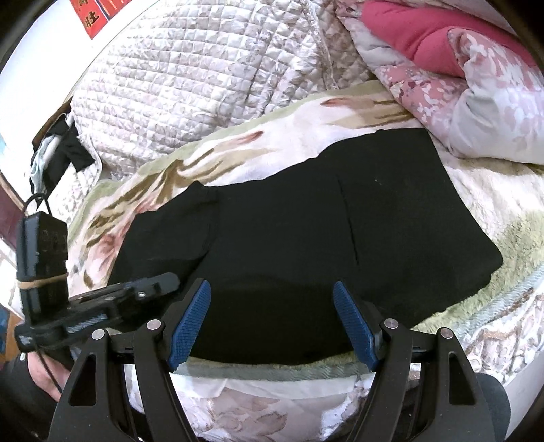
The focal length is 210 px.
The spot at (x=418, y=312) sits deeper in the scene than the spot at (x=357, y=341), by two centimetres.
Measured from the camera, the spot at (x=300, y=323) is thirteen centimetres away.
Comparing the spot at (x=244, y=62) with the spot at (x=145, y=161), the object at greater depth is the spot at (x=145, y=161).
The distance of the spot at (x=281, y=366) from the spot at (x=178, y=210) is about twenty-three centimetres.
Relative to the camera, the spot at (x=178, y=210) sits at a depth of twenty-seven centimetres.
